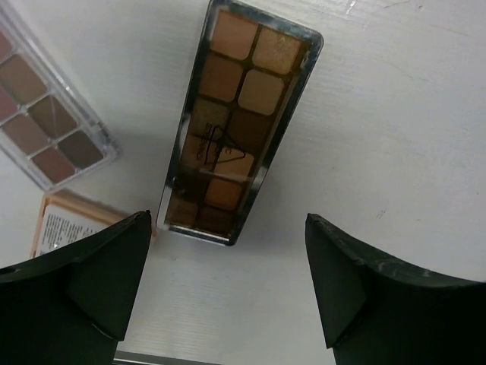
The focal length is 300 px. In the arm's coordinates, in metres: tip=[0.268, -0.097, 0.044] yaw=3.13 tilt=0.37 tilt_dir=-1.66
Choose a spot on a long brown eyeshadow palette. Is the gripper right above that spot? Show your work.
Long brown eyeshadow palette: pixel (239, 122)
Where the gripper would land: (227, 190)
Offset right in the picture ≈ 0.008 m
Offset up in the picture ≈ 0.041 m
Picture right, in the arm's axes = (cos(yaw), sin(yaw)) = (cos(3.13), sin(3.13)) = (-1.000, 0.012)
Picture up, in the arm's axes = (-sin(yaw), cos(yaw)) = (-0.012, -1.000)
Move = offset right · picture right + offset up · picture up = 0.008 · (-1.000, 0.012) + 0.041 · (-0.012, -1.000) = (-0.008, -0.041) m
Goal = tip + move = (0.268, -0.097) + (-0.008, -0.041) = (0.260, -0.138) m
Length of the move = √((-0.008)² + (-0.041)²) = 0.042 m
Lined up (within 0.02 m)? 0.042 ≥ 0.02, so no
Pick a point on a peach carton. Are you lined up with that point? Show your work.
Peach carton: pixel (64, 224)
Where the gripper would land: (227, 190)
Offset right in the picture ≈ -0.101 m
Offset up in the picture ≈ -0.022 m
Picture right, in the arm's axes = (cos(yaw), sin(yaw)) = (cos(3.13), sin(3.13)) = (-1.000, 0.012)
Picture up, in the arm's axes = (-sin(yaw), cos(yaw)) = (-0.012, -1.000)
Move = offset right · picture right + offset up · picture up = -0.101 · (-1.000, 0.012) + (-0.022) · (-0.012, -1.000) = (0.101, 0.021) m
Goal = tip + move = (0.268, -0.097) + (0.101, 0.021) = (0.369, -0.076) m
Length of the move = √(0.101² + 0.021²) = 0.103 m
Lined up (within 0.02 m)? 0.103 ≥ 0.02, so no
